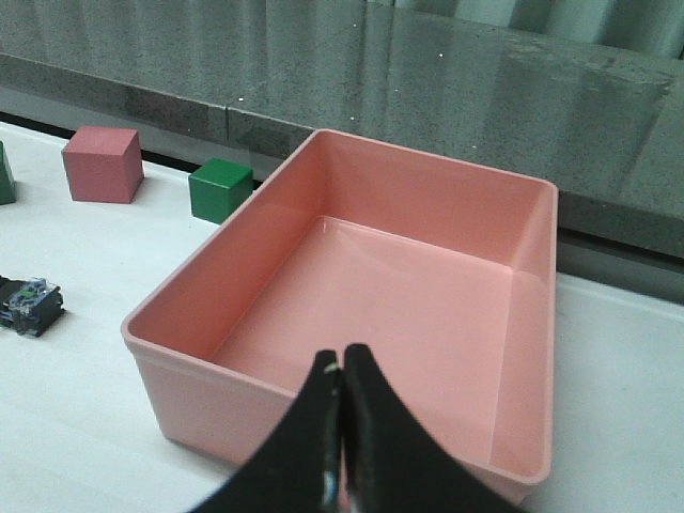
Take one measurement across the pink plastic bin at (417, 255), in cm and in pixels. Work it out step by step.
Physical size: about 24.6 cm
Edge pixels: (167, 280), (551, 334)
Size in the image = sqrt((551 - 167)^2 + (334 - 280)^2) = 388 px
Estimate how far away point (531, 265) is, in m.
0.458
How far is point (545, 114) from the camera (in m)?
0.661
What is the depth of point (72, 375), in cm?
39.2
